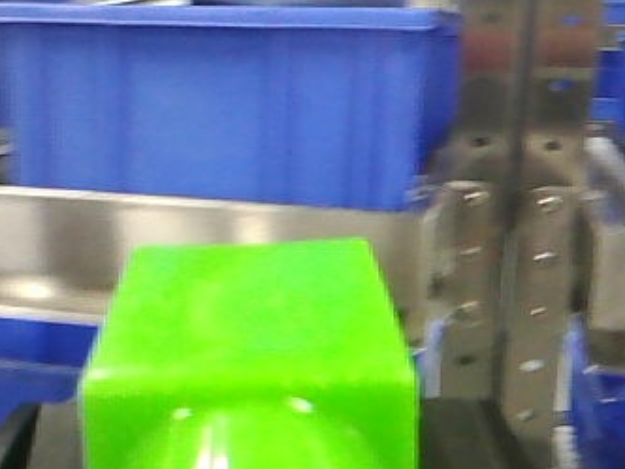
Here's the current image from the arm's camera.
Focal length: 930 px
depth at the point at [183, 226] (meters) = 0.734
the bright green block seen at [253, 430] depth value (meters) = 0.087
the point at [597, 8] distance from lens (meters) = 0.691
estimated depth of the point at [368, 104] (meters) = 0.713
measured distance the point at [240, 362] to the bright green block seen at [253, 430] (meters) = 0.007
